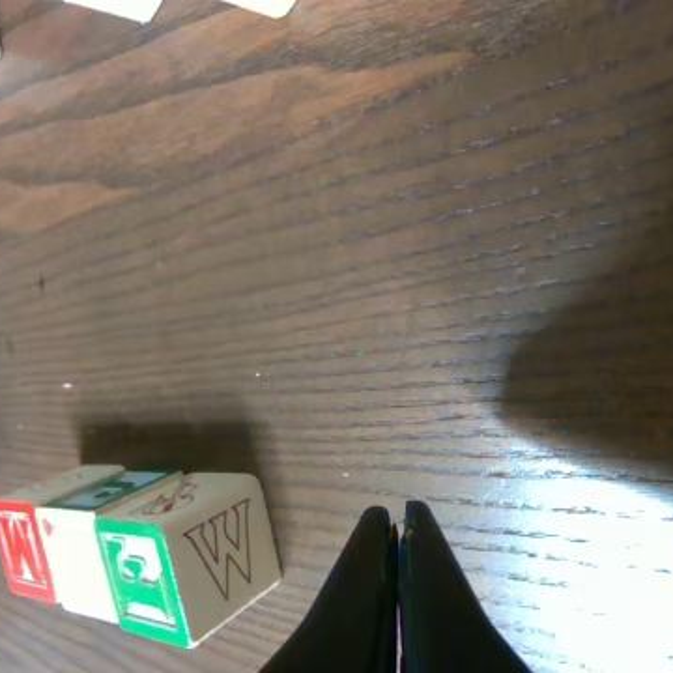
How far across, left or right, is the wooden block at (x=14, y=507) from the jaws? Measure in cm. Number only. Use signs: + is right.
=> -10.7
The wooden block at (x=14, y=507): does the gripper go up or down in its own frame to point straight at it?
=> down
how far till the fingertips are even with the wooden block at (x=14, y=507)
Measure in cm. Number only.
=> 6.4
